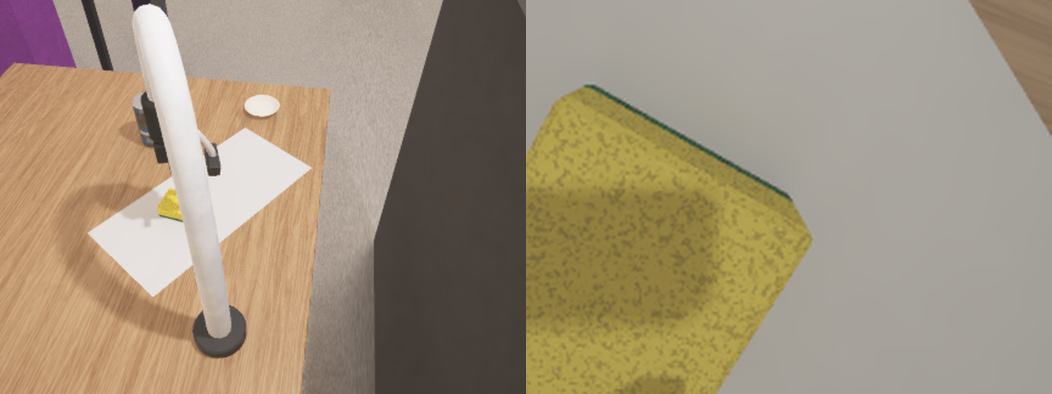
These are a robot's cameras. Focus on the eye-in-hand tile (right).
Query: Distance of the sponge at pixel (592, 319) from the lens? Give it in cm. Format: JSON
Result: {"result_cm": 12.1}
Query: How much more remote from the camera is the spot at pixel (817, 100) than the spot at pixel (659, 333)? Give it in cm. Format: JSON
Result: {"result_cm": 2.1}
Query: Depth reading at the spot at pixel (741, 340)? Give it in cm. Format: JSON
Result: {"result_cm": 12.7}
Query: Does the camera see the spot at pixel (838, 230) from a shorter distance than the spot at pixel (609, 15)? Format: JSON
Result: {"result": false}
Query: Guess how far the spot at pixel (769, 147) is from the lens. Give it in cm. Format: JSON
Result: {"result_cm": 14.7}
